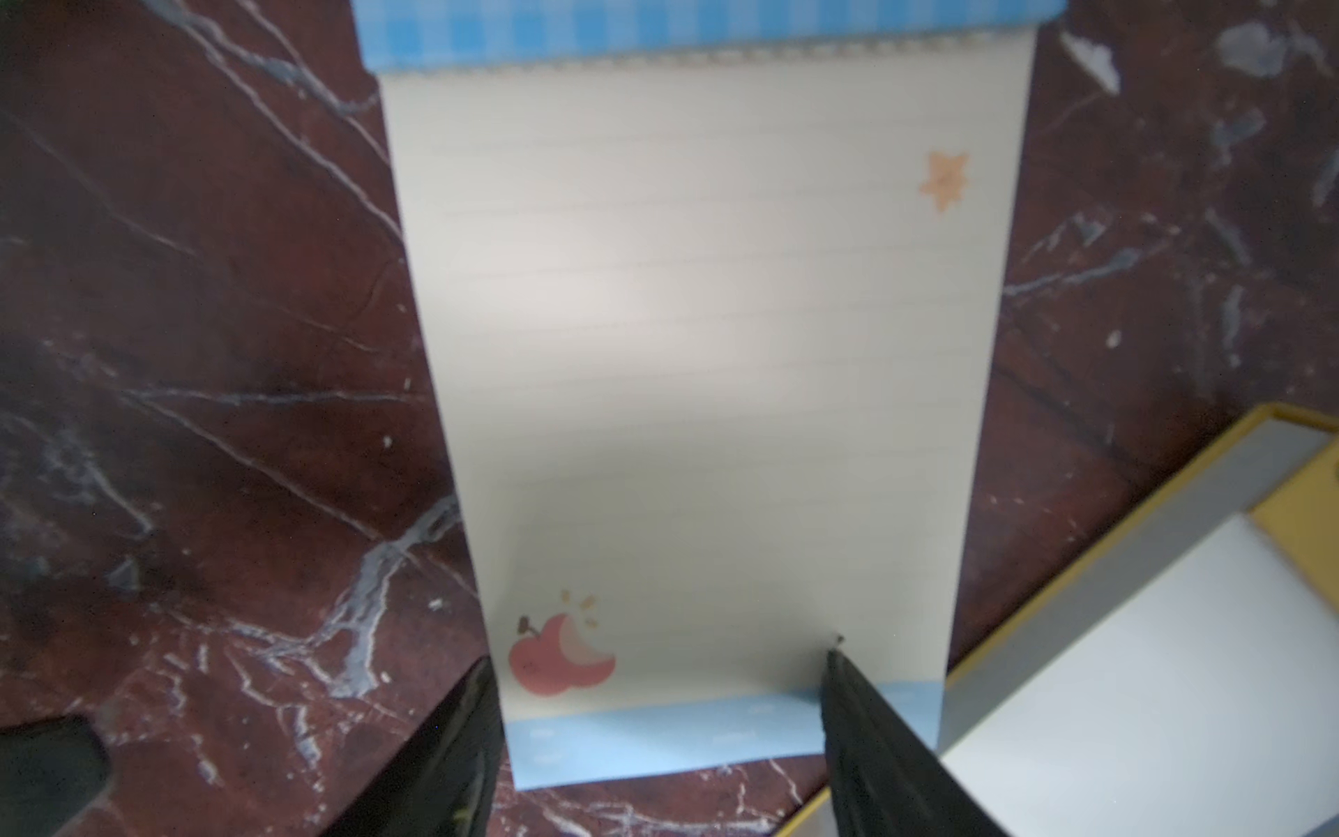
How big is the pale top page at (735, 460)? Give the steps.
Physical size ≈ 10.5 cm
Opposite edges: (708, 64), (752, 694)
Apparent size = √((752 − 708)² + (694 − 64)²) = 632 px
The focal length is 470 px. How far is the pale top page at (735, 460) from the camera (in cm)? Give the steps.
Depth = focal length × physical size ÷ apparent size = 470 × 10.5 ÷ 632 = 7.8 cm
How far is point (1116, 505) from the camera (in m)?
0.10
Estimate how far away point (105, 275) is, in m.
0.09
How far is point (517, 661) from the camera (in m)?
0.09
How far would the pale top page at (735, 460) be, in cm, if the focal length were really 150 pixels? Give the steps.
Depth = focal length × physical size ÷ apparent size = 150 × 10.5 ÷ 632 = 2.5 cm
